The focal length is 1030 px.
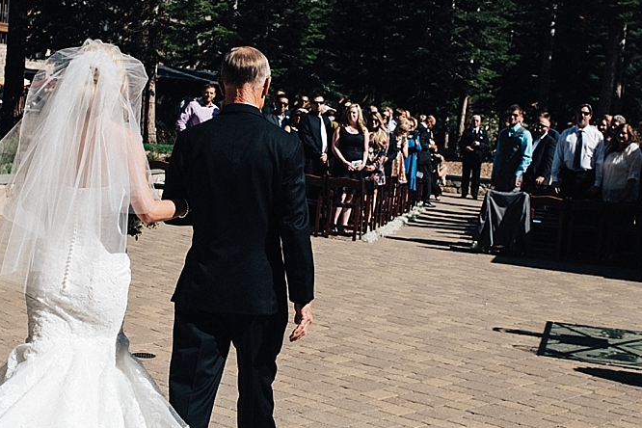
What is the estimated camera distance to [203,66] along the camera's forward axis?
42874 millimetres

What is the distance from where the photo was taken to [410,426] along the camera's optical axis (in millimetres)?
6261

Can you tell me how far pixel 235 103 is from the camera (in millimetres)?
4653

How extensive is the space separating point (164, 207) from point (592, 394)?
4.19 meters

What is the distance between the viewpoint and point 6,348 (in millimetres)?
7293

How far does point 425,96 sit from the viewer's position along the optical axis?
1472 inches

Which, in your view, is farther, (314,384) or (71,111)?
(314,384)

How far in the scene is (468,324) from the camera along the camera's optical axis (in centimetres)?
977

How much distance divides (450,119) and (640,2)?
15.7 metres

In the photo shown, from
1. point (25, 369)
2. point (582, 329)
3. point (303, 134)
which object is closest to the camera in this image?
point (25, 369)

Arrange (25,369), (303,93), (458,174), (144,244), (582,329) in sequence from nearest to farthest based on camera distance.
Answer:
1. (25,369)
2. (582,329)
3. (144,244)
4. (458,174)
5. (303,93)

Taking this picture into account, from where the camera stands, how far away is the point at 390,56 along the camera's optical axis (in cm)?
3874

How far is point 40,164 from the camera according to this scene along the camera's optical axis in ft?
14.0

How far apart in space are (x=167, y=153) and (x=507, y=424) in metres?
25.1

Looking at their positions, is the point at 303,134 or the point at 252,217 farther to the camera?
the point at 303,134

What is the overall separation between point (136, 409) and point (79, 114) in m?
1.26

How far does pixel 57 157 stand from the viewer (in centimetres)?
424

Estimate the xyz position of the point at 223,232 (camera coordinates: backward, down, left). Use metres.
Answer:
(-4.54, 0.08, 0.43)

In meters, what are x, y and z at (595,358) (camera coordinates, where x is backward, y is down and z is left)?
(-8.68, 1.18, -2.24)

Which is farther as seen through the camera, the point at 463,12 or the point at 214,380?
the point at 463,12

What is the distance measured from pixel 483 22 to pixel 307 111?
22469mm

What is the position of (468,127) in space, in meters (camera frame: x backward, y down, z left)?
(-26.02, -2.15, -3.66)

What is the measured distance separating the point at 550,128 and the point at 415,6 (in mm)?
19866
